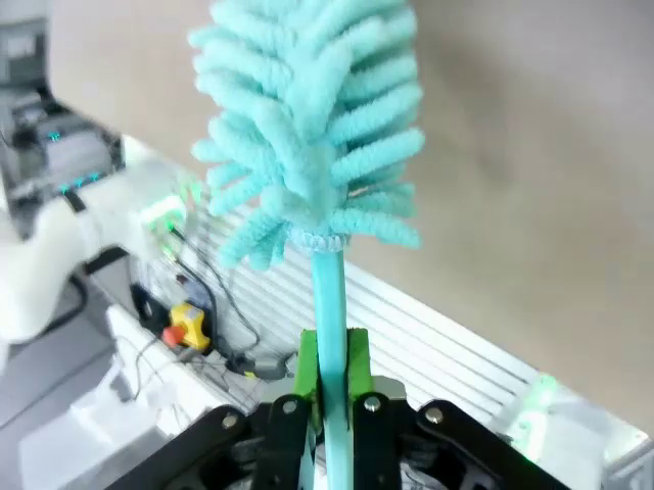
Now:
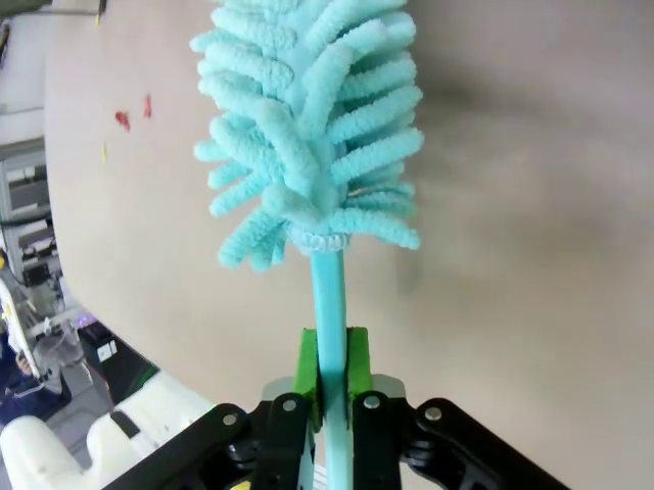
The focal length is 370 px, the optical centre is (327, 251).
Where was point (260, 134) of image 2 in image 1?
moved
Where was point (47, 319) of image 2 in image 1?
[30, 182]
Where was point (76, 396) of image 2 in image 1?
hidden
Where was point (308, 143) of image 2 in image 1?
moved
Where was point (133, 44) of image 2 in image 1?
out of view
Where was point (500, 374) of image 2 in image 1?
hidden
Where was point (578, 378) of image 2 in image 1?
[475, 49]
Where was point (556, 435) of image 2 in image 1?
[462, 125]
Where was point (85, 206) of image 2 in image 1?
out of view
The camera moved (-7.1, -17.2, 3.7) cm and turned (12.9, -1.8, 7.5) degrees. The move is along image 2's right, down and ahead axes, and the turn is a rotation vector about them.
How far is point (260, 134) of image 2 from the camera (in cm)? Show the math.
Match in image 1: it moved, so can't triangulate
Estimated depth: about 9.3 cm
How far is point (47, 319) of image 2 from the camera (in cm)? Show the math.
Match in image 1: (30, 182)
Lens distortion: too large to triangulate
Estimated depth: about 156.4 cm
